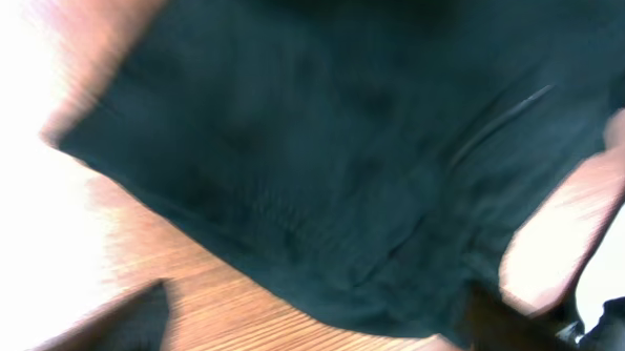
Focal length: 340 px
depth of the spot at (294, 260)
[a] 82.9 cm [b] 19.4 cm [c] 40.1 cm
b

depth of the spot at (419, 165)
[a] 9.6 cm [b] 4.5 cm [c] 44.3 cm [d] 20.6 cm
d

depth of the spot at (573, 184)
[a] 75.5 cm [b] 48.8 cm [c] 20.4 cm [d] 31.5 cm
d

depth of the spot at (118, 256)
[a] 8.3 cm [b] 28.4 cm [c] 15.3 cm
c

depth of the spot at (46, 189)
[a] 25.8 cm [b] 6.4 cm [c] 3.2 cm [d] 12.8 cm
d

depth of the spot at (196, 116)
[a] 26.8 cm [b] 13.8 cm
b

